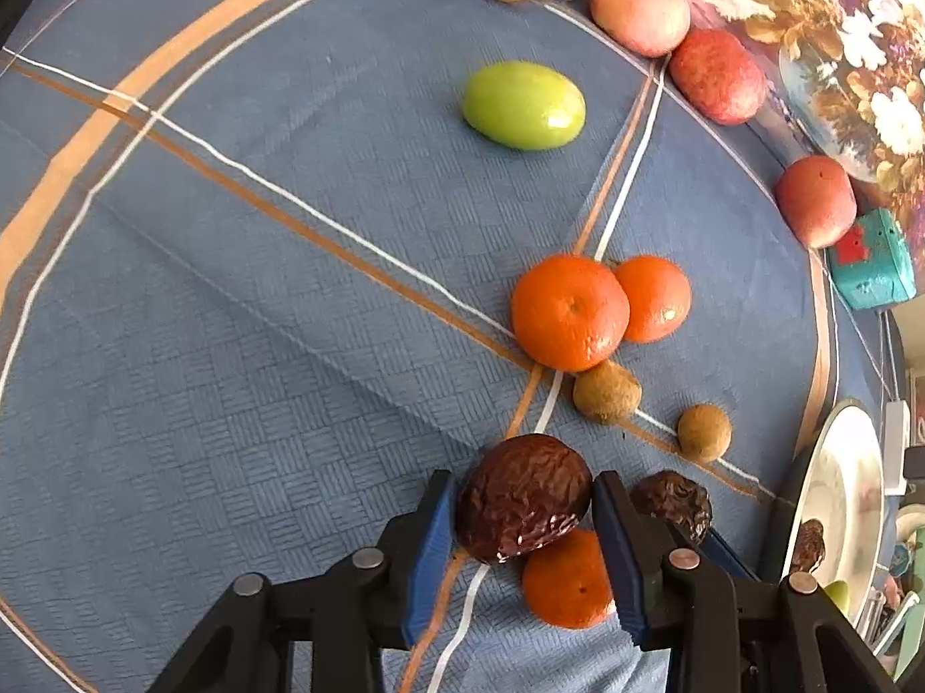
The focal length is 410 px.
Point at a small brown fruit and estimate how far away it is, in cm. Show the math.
Pixel: (607, 392)
Endpoints: (578, 409), (635, 378)
Span in pixels = √((635 - 578)² + (409 - 378)²) = 65 px
True span ≈ 2.3 cm
Distance = focal length · true span / span in pixels = 410 · 2.3 / 65 = 14.5 cm
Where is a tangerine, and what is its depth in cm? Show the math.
Pixel: (570, 305)
Endpoints: (535, 265), (602, 360)
Span in pixels = √((602 - 535)² + (360 - 265)²) = 116 px
True span ≈ 3.8 cm
Distance = focal length · true span / span in pixels = 410 · 3.8 / 116 = 13.4 cm
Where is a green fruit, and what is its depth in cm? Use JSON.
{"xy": [525, 106], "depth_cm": 13.7}
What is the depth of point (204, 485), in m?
0.094
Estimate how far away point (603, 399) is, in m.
0.141
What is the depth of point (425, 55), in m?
0.148
